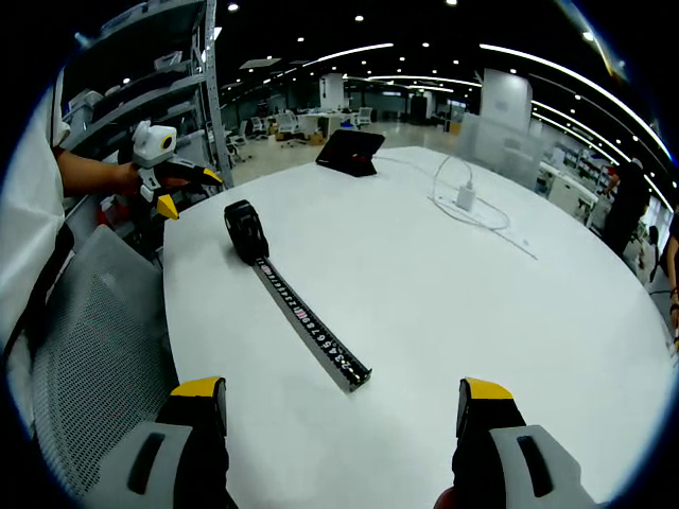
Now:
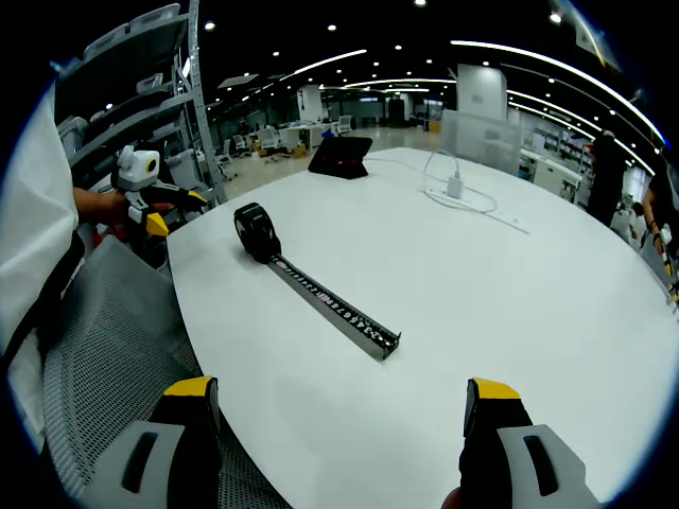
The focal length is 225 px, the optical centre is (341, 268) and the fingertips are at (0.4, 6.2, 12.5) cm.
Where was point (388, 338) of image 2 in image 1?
[358, 371]
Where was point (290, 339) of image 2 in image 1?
[261, 354]
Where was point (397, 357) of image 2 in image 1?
[366, 390]
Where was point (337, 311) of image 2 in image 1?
[312, 332]
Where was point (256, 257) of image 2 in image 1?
[242, 257]
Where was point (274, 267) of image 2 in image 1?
[258, 271]
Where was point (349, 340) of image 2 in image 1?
[320, 366]
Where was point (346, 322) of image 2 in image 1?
[318, 347]
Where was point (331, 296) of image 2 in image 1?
[309, 313]
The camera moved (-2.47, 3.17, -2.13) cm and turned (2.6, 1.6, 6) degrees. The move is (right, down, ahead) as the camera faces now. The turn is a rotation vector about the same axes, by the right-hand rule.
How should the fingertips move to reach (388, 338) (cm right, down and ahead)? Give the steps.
In image 1: (358, 371)
Lens distortion: too large to triangulate
Depth ≈ 20.5 cm
Right of the camera ≈ 4.4 cm
Down from the camera ≈ 6.6 cm
Offset = (right, down, depth) - fingertips = (4.4, 6.6, 20.5) - (0.4, 6.2, 12.5) = (4.0, 0.4, 8.0) cm
Between the fingers? no
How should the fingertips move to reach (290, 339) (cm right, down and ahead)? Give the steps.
In image 1: (261, 354)
Lens distortion: too large to triangulate
Depth ≈ 22.9 cm
Right of the camera ≈ -5.6 cm
Down from the camera ≈ 7.6 cm
Offset = (right, down, depth) - fingertips = (-5.6, 7.6, 22.9) - (0.4, 6.2, 12.5) = (-6.0, 1.4, 10.4) cm
Between the fingers? no
